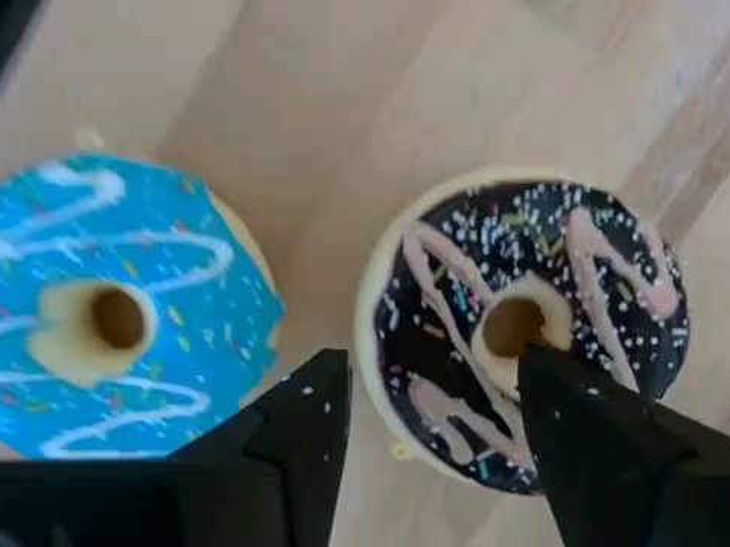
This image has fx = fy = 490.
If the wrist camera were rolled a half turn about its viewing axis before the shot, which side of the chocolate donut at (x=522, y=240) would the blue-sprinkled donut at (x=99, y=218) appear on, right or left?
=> right
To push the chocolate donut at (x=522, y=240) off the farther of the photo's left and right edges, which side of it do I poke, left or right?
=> right
